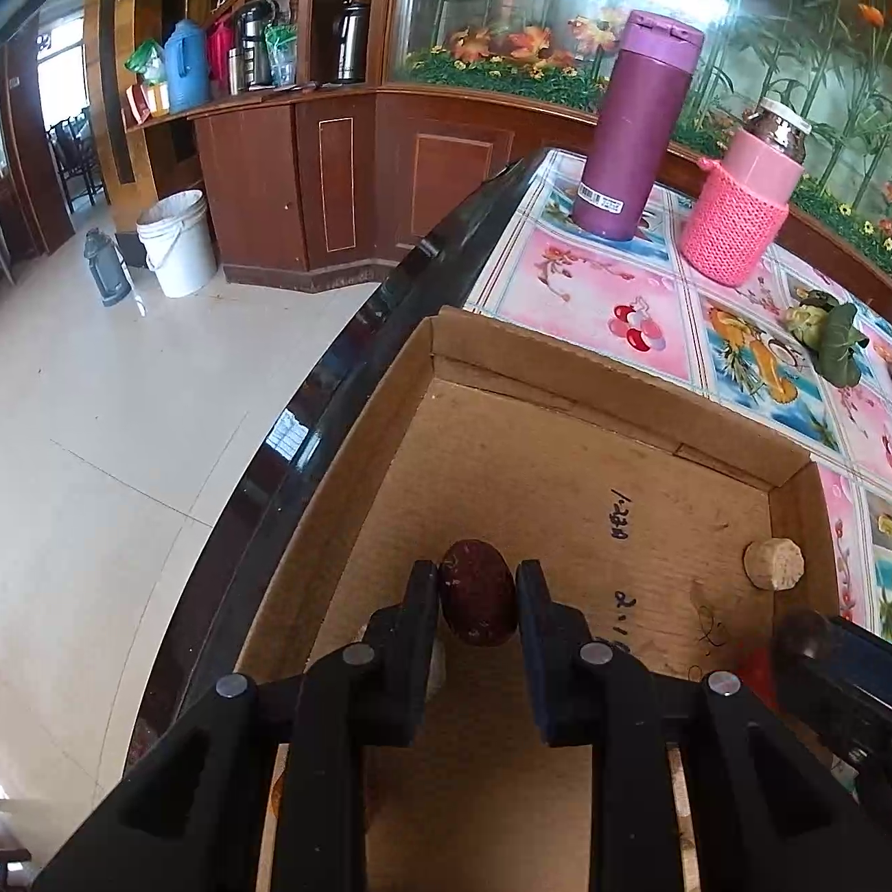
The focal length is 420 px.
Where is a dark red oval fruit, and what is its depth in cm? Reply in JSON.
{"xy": [477, 606], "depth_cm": 11.2}
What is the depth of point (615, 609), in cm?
14.9
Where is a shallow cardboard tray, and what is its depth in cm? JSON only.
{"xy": [548, 439], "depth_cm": 18.7}
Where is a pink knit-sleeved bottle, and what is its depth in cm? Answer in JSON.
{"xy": [741, 205], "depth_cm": 25.0}
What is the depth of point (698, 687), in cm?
6.7
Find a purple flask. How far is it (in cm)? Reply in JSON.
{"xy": [630, 130], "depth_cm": 23.8}
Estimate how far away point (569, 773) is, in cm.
11.3
